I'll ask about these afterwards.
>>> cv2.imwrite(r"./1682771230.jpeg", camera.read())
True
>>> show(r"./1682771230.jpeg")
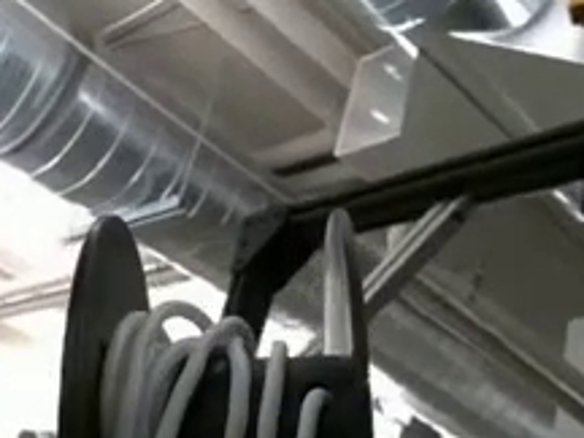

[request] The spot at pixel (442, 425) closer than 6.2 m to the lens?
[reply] Yes.
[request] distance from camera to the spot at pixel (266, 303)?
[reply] The range from the camera to the spot at pixel (266, 303) is 0.80 m.
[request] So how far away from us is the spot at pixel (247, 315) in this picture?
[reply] In camera coordinates, the spot at pixel (247, 315) has a depth of 0.78 m.
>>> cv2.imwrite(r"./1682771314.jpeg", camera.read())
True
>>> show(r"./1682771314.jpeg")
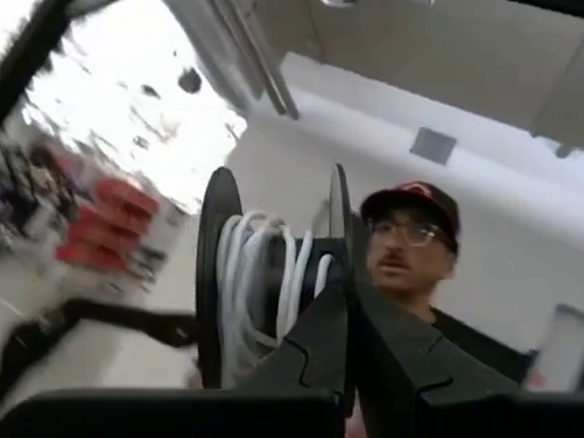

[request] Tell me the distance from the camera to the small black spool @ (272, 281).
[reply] The z-distance from the camera to the small black spool @ (272, 281) is 0.11 m.
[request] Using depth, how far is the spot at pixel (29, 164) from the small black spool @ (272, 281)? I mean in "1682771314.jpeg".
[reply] Straight-line distance, the spot at pixel (29, 164) to the small black spool @ (272, 281): 5.46 m.
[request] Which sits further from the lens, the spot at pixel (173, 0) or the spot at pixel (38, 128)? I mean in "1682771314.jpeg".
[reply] Ranking the spot at pixel (38, 128) and the spot at pixel (173, 0) by depth, the farther comes out as the spot at pixel (38, 128).
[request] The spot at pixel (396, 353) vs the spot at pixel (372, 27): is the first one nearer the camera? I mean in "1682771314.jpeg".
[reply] Yes.
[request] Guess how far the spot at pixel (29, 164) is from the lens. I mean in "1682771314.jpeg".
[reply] The depth of the spot at pixel (29, 164) is 4.76 m.
